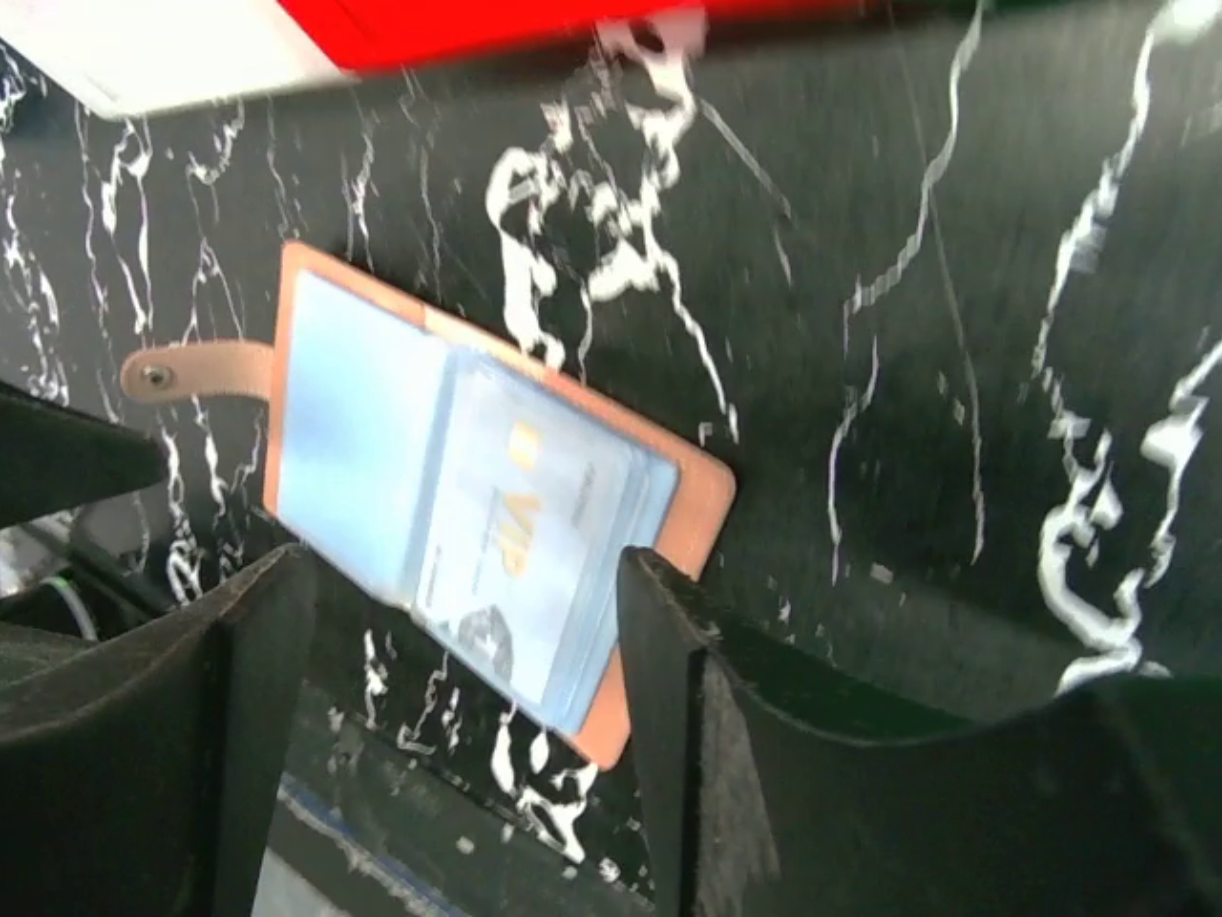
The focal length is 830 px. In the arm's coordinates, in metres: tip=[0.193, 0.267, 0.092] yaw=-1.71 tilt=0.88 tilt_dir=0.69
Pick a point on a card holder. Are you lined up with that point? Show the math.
Card holder: at (470, 482)
Going straight down, the gripper lands at: (651, 473)
Gap right in the image: about -0.056 m
Gap up in the image: about -0.015 m
Image right, in the arm's axes = (cos(yaw), sin(yaw)) = (cos(-1.71), sin(-1.71)) = (-0.139, -0.990)
Image up, in the arm's axes = (-sin(yaw), cos(yaw)) = (0.990, -0.139)
Move = gap right * image right + gap up * image up = -0.056 * (-0.139, -0.990) + (-0.015) * (0.990, -0.139) = (-0.007, 0.058) m
New position = tip + move = (0.193, 0.267) + (-0.007, 0.058) = (0.186, 0.325) m
Length of the move = sqrt((-0.007)^2 + 0.058^2) = 0.058 m
Lined up (within 0.02 m)? 0.058 >= 0.02, so no
